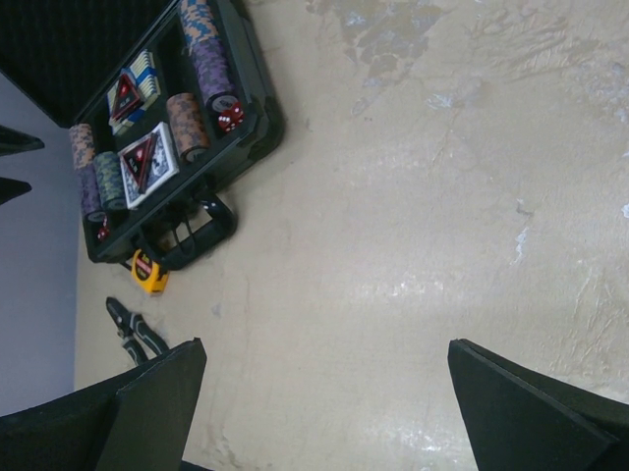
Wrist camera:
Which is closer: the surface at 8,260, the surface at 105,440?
The surface at 105,440 is the nearer one.
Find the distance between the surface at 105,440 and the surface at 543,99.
Around 33.5 centimeters.
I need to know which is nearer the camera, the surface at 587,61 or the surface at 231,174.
The surface at 587,61, by the look of it.
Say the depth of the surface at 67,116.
Roughly 62.9 centimeters.
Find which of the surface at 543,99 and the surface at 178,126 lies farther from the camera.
The surface at 178,126, by depth.
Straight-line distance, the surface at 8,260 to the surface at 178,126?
That's roughly 39.7 centimeters.
